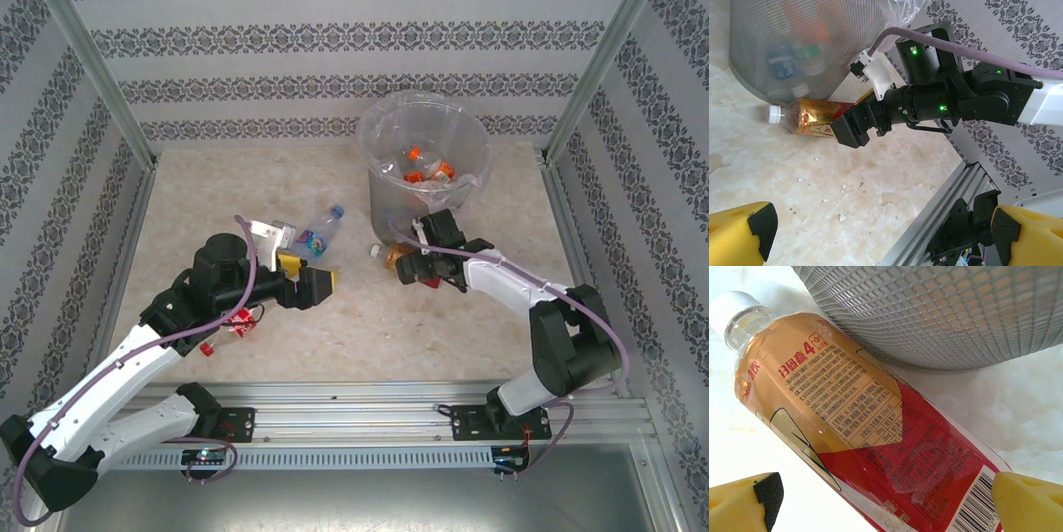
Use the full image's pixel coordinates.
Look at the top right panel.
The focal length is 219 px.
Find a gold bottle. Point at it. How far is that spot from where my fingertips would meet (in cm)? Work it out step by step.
Where the fingertips would meet: at (884, 214), depth ≈ 9.4 cm
Gold bottle: at (814, 116), depth ≈ 37.5 cm
Forward = object depth - fingertip depth = 37.5 - 9.4 = 28.1 cm
Right of the fingertips ≈ -11.8 cm
Down from the fingertips ≈ -6.5 cm
Distance = sqrt(forward^2 + right^2 + down^2) = sqrt(28.1^2 + (-11.8)^2 + (-6.5)^2) = 31.2 cm
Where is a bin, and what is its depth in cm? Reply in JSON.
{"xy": [803, 49], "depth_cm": 31.4}
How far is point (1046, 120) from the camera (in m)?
0.256
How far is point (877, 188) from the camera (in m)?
0.454
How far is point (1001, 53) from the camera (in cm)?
61.4
